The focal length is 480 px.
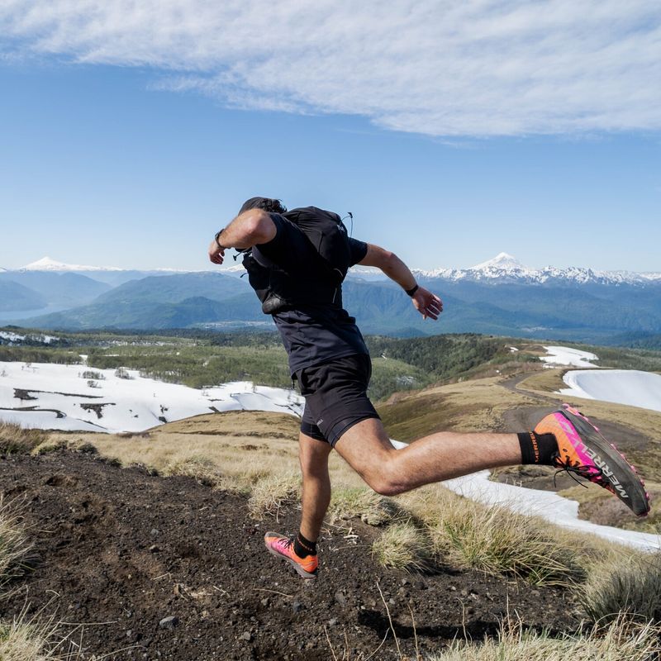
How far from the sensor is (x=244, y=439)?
3750cm

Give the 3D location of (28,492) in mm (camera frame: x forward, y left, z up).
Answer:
(5141, 3229, -1736)

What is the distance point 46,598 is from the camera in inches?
128

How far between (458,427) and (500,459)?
1964 inches

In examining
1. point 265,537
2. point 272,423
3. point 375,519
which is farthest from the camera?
point 272,423

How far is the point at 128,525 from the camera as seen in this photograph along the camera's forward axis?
15.1 feet

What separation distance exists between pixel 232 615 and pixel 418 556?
73.0 inches

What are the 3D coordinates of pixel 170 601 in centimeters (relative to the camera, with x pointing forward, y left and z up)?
(338, 112, -191)

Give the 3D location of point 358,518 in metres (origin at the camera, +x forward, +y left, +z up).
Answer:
(5.35, -0.31, -2.09)

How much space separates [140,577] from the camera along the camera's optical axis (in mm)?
3658

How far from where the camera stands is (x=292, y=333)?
3.27 m

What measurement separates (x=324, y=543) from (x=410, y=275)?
2689 mm

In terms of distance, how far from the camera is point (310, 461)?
3.69 metres

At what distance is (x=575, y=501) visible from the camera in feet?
69.0

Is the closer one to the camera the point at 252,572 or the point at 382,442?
the point at 382,442

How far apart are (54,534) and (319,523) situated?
2385mm

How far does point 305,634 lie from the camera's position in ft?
10.4

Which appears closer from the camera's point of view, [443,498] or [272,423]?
[443,498]

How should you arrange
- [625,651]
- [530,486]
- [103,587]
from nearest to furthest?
[625,651] < [103,587] < [530,486]

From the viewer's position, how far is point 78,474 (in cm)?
671

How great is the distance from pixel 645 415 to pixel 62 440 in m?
59.8

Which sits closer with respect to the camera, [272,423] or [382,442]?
[382,442]

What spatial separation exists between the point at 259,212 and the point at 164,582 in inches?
112
